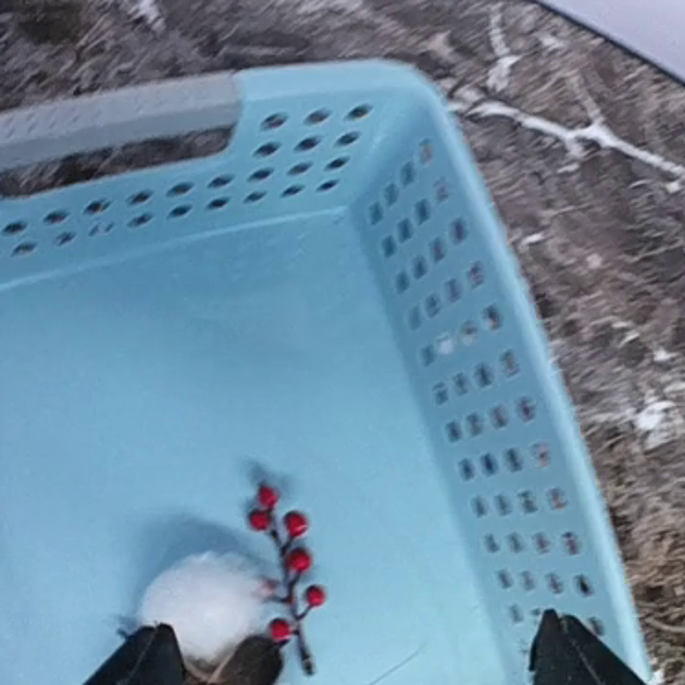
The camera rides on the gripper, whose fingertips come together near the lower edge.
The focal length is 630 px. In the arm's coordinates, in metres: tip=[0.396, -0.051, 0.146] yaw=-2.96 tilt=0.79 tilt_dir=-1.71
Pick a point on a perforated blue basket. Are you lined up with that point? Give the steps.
Perforated blue basket: pixel (471, 340)
Spot straight below the gripper: (255, 589)
Gap right in the image ≈ 0.066 m
Gap up in the image ≈ 0.081 m
Image right, in the arm's axes = (cos(yaw), sin(yaw)) = (cos(-2.96), sin(-2.96)) = (-0.984, -0.181)
Image up, in the arm's axes = (-sin(yaw), cos(yaw)) = (0.181, -0.984)
Move = gap right · image right + gap up · image up = 0.066 · (-0.984, -0.181) + 0.081 · (0.181, -0.984) = (-0.050, -0.092) m
New position = tip + move = (0.396, -0.051) + (-0.050, -0.092) = (0.346, -0.143) m
Distance to move = √((-0.050)² + (-0.092)²) = 0.105 m
Lined up (within 0.02 m)? 0.105 ≥ 0.02, so no
